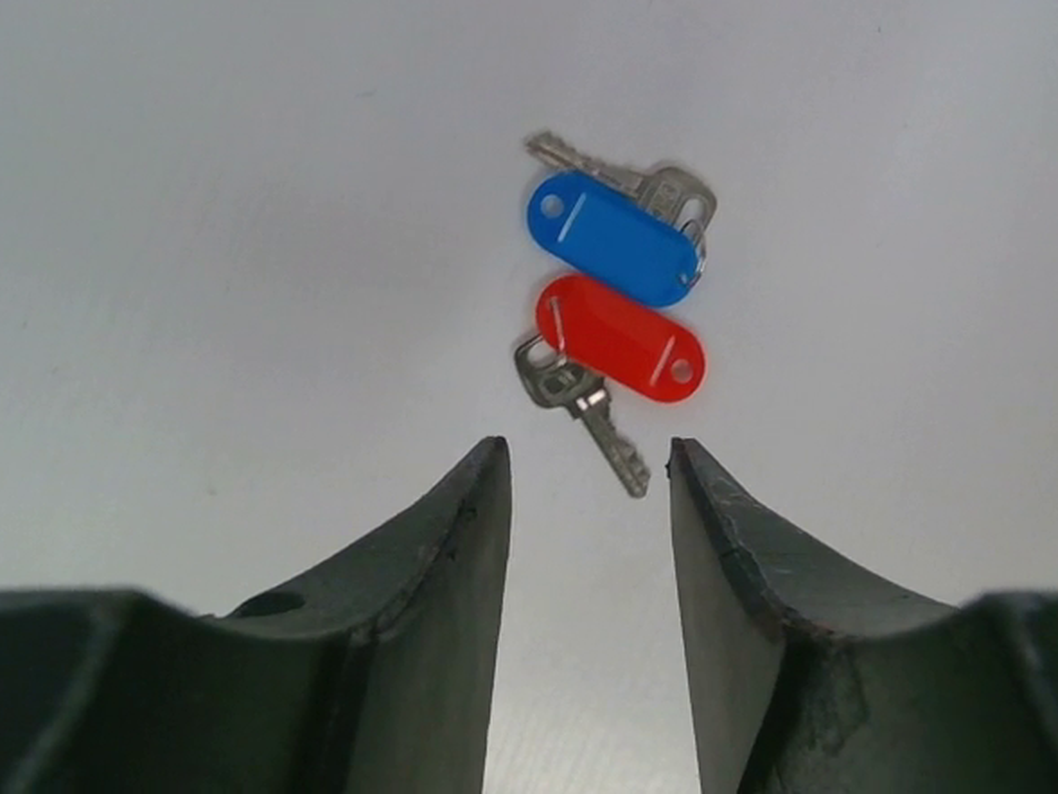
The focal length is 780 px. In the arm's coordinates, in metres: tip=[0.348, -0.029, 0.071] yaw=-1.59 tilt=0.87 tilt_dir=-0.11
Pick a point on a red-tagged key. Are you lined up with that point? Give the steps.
Red-tagged key: pixel (600, 327)
Spot straight below the gripper: (567, 430)
Offset right in the image ~ 0.008 m
Offset up in the image ~ 0.028 m
Image right, in the arm's axes = (cos(yaw), sin(yaw)) = (cos(-1.59), sin(-1.59)) = (-0.019, -1.000)
Image up, in the arm's axes = (-sin(yaw), cos(yaw)) = (1.000, -0.019)
Move = offset right * image right + offset up * image up = 0.008 * (-0.019, -1.000) + 0.028 * (1.000, -0.019) = (0.028, -0.009) m
New position = tip + move = (0.348, -0.029) + (0.028, -0.009) = (0.376, -0.038) m
Length of the move = sqrt(0.028**2 + (-0.009)**2) = 0.029 m
Lined up (within 0.02 m)? 0.029 >= 0.02, so no
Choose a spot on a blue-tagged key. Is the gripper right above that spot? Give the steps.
Blue-tagged key: pixel (590, 227)
Spot straight below the gripper: (567, 430)
Offset right in the image ~ 0.006 m
Offset up in the image ~ 0.054 m
Image right, in the arm's axes = (cos(yaw), sin(yaw)) = (cos(-1.59), sin(-1.59)) = (-0.019, -1.000)
Image up, in the arm's axes = (-sin(yaw), cos(yaw)) = (1.000, -0.019)
Move = offset right * image right + offset up * image up = 0.006 * (-0.019, -1.000) + 0.054 * (1.000, -0.019) = (0.054, -0.007) m
New position = tip + move = (0.348, -0.029) + (0.054, -0.007) = (0.402, -0.036) m
Length of the move = sqrt(0.054**2 + (-0.007)**2) = 0.054 m
Lined up (within 0.02 m)? 0.054 >= 0.02, so no
